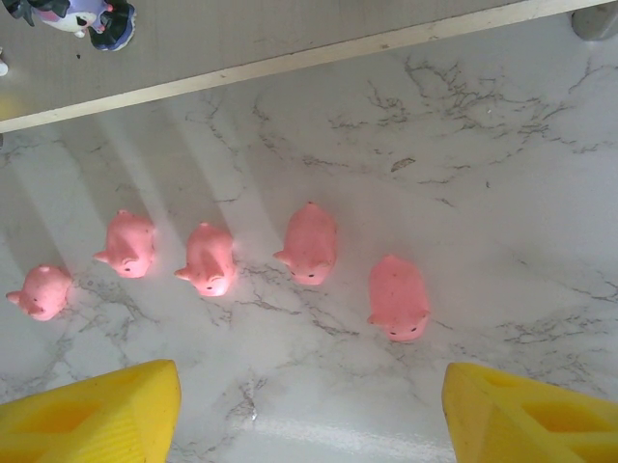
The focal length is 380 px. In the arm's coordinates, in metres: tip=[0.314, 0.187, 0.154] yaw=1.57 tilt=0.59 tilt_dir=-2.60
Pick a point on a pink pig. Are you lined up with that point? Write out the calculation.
Pink pig: pixel (398, 294)
Where the gripper would land: (383, 315)
Offset right in the picture ≈ 0.008 m
Offset up in the picture ≈ 0.011 m
Picture right, in the arm's axes = (cos(yaw), sin(yaw)) = (cos(1.57), sin(1.57)) = (0.001, 1.000)
Picture up, in the arm's axes = (-sin(yaw), cos(yaw)) = (-1.000, 0.001)
Move = offset right × picture right + offset up × picture up = 0.008 × (0.001, 1.000) + 0.011 × (-1.000, 0.001) = (-0.011, 0.008) m
New position = tip + move = (0.314, 0.187) + (-0.011, 0.008) = (0.303, 0.195) m
Distance to move = √((-0.011)² + 0.008²) = 0.014 m
Lined up (within 0.02 m)? 0.014 < 0.02, so yes
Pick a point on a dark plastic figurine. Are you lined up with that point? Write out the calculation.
Dark plastic figurine: pixel (108, 19)
Where the gripper would land: (383, 315)
Offset right in the picture ≈ -0.134 m
Offset up in the picture ≈ 0.157 m
Picture right, in the arm's axes = (cos(yaw), sin(yaw)) = (cos(1.57), sin(1.57)) = (0.001, 1.000)
Picture up, in the arm's axes = (-sin(yaw), cos(yaw)) = (-1.000, 0.001)
Move = offset right × picture right + offset up × picture up = -0.134 × (0.001, 1.000) + 0.157 × (-1.000, 0.001) = (-0.157, -0.134) m
New position = tip + move = (0.314, 0.187) + (-0.157, -0.134) = (0.157, 0.053) m
Distance to move = √((-0.157)² + (-0.134)²) = 0.206 m
Lined up (within 0.02 m)? 0.206 ≥ 0.02, so no
